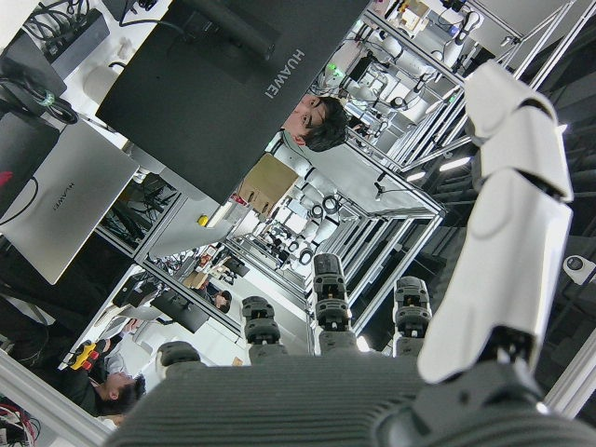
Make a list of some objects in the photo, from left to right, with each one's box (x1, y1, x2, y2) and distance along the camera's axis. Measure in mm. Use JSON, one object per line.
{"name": "silver Huawei laptop", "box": [0, 121, 139, 284], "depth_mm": 929}
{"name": "black computer monitor", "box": [98, 0, 369, 203], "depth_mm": 809}

